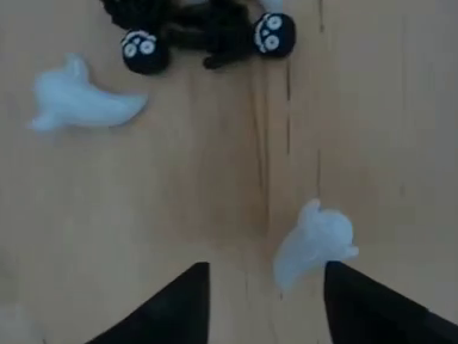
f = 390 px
Along the line the hand is pointing, how far ahead of the fingertips does the white ghost @ (x=311, y=244) lie? Answer: Roughly 16 mm.
Figure out whether the white ghost @ (x=311, y=244) lies left or right of the hand. Answer: Right.
